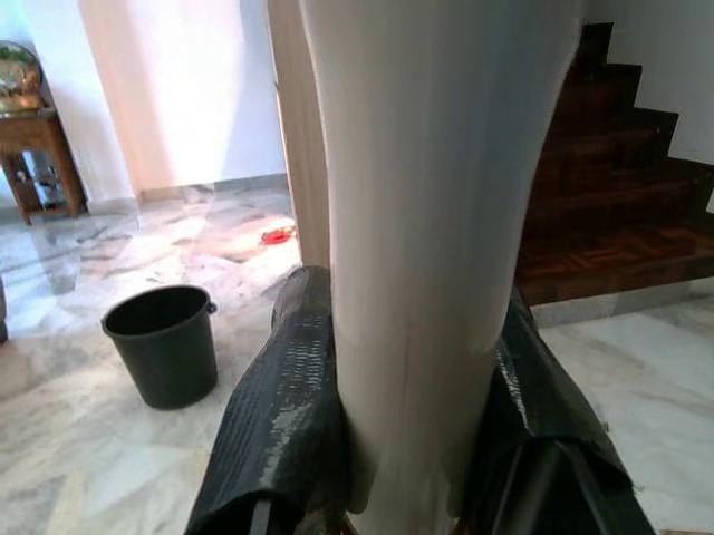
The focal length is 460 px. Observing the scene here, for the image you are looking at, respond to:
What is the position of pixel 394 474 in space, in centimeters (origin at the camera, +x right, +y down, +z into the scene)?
(0.5, 2.9, 6.2)

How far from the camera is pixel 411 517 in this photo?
0.065 metres

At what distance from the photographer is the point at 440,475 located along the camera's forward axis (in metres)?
0.061

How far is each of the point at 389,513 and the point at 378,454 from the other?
0.011 m

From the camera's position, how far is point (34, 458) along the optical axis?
1.035m

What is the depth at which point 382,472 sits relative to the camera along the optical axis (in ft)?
0.204

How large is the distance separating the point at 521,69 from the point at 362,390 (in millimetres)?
42

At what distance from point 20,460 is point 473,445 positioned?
1320mm

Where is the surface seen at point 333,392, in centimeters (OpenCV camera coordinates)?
(-0.4, 1.7, 6.2)

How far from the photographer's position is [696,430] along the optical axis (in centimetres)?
94.3

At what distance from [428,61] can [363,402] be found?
0.042m

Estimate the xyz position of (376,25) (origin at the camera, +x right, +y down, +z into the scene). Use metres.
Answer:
(0.002, -0.024, 0.045)

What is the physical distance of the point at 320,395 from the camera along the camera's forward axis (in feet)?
0.195

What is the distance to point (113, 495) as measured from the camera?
939 mm

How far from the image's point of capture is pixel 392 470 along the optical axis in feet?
0.202

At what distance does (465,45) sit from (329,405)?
45 mm

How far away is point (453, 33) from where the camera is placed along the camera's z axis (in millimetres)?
44

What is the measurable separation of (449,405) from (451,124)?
3.3cm
